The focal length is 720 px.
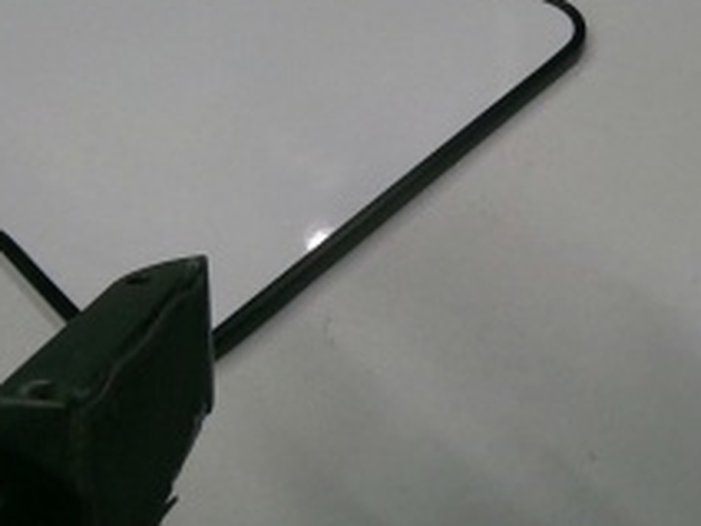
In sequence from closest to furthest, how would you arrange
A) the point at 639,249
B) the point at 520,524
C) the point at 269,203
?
1. the point at 520,524
2. the point at 639,249
3. the point at 269,203

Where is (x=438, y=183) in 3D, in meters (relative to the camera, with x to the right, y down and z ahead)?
(0.021, -0.019, 0.173)

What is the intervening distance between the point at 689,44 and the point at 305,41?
0.110 m

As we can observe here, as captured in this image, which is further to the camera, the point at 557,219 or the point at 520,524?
the point at 557,219

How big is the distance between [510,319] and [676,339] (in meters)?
0.033

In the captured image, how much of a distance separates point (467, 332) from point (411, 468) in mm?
31

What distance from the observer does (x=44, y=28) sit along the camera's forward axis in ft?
0.785

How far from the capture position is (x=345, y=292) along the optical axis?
0.157m

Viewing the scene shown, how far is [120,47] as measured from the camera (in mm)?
226

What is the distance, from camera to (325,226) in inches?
6.58

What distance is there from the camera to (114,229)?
17.6 cm

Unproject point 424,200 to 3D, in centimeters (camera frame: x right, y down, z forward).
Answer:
(1.8, -1.5, 17.0)

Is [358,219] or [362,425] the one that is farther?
[358,219]

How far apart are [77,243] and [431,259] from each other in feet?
0.277

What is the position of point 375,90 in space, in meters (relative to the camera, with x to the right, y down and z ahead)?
(0.007, -0.047, 0.195)

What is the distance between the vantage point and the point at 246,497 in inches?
5.20

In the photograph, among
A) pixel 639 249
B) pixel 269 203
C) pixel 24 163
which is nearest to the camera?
pixel 639 249

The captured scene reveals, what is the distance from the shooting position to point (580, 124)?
7.07 inches

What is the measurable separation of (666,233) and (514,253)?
3.4cm

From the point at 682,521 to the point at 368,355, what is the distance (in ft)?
0.211

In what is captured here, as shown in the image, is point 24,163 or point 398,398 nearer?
point 398,398

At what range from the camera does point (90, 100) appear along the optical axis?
0.691 feet

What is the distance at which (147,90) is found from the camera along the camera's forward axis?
209mm
